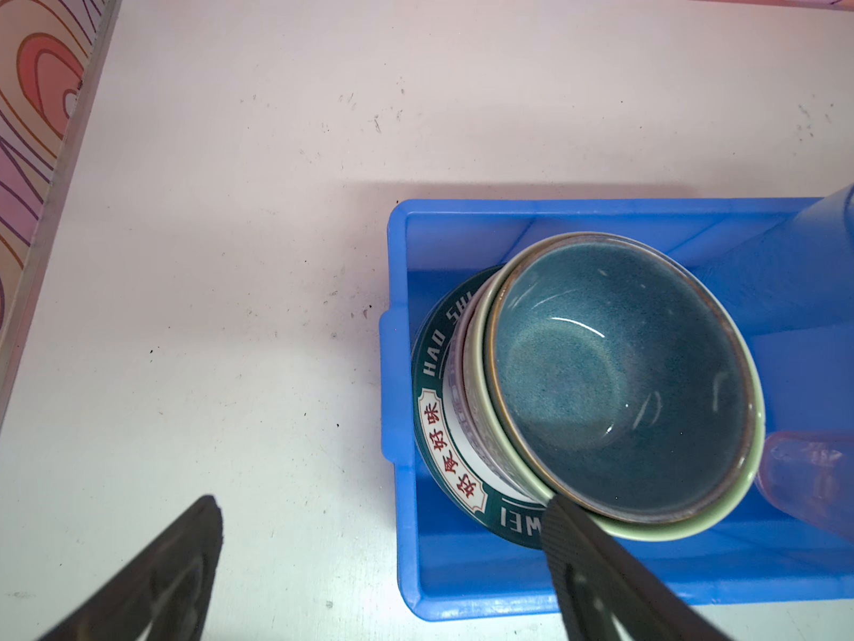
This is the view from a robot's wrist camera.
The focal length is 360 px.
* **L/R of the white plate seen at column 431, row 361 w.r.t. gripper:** right
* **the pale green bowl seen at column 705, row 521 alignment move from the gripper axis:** 15 centimetres to the right, then 7 centimetres down
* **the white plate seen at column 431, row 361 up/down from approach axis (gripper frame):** 7 centimetres down
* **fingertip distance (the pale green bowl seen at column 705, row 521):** 17 centimetres
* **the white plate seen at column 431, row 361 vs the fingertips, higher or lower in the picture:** higher
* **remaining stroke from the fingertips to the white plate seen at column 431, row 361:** 17 centimetres
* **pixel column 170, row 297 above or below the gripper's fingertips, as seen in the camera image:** above
